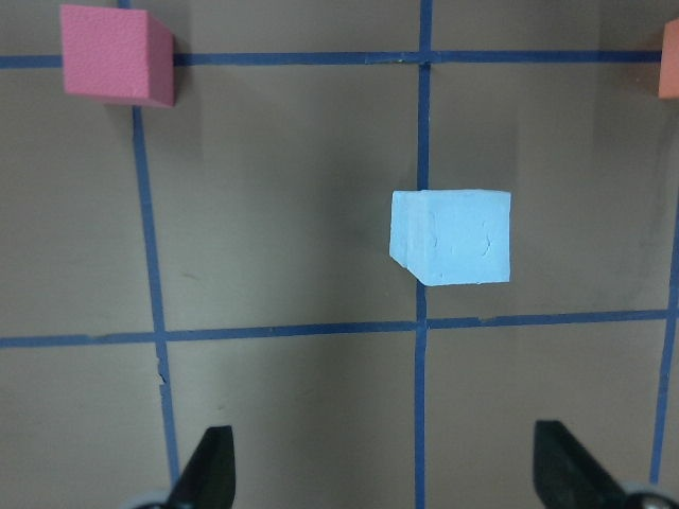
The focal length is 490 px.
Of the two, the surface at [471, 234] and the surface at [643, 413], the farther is the surface at [643, 413].
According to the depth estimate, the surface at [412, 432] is 0.48 meters from the camera.
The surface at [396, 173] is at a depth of 0.43 meters.
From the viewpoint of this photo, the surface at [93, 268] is 0.43 meters away.
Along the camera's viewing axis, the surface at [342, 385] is 0.47 meters out.
